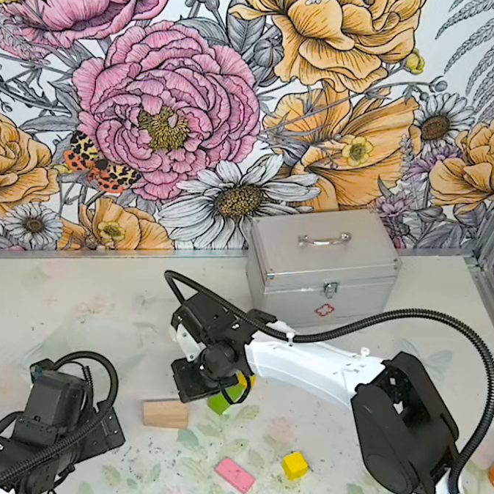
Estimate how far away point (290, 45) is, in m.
0.930
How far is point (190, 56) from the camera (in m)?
0.945
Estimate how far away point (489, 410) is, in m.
0.552
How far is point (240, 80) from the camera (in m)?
0.974
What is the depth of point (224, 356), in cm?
74.4
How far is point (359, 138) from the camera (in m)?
1.057
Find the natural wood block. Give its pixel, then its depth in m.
(153, 413), 0.949 m
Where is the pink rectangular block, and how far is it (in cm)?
(242, 480), 90.6 cm
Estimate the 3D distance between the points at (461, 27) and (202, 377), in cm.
70.8
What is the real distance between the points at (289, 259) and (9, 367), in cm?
56.2
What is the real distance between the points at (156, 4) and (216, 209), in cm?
42.6
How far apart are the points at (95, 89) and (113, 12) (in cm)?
13.6
